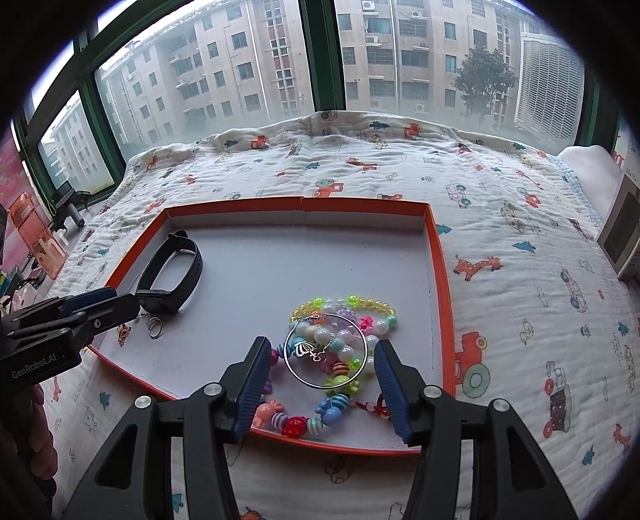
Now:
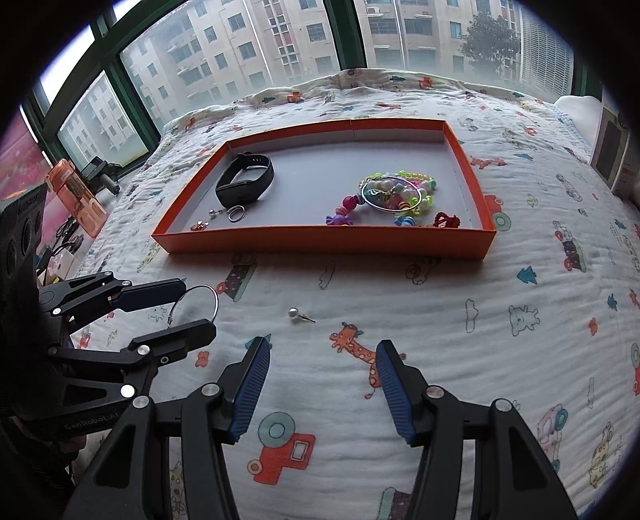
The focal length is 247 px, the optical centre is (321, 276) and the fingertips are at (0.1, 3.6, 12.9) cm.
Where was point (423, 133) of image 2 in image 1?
[397, 219]
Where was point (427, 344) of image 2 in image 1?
out of view
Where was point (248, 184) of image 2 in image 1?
[163, 297]
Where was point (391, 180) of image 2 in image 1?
[330, 324]
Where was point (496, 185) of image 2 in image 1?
[483, 311]
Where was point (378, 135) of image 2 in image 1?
[336, 220]
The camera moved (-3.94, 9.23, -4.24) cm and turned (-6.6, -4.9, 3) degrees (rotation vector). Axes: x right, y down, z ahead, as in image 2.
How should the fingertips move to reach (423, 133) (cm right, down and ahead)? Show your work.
Same point in image 1: (397, 219)
Lens distortion: too large to triangulate
Depth by eye ≈ 24.1 cm
Right of the camera ≈ 12.2 cm
Down from the camera ≈ -17.2 cm
Offset = (right, down, depth) - fingertips = (12.2, -17.2, 24.1) - (0.1, 3.6, 12.9) = (12.1, -20.8, 11.2) cm
Would closing now pinch that exact spot? no
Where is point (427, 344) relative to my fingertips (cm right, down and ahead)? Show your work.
Same point in image 1: out of view, so can't triangulate
Depth by eye ≈ 12.8 cm
Right of the camera ≈ 6.1 cm
Down from the camera ≈ 3.9 cm
Offset = (right, down, depth) - fingertips = (6.1, 3.9, 12.8) - (0.1, 3.6, 12.9) = (6.0, 0.3, -0.1) cm
Would closing now pinch that exact spot? no
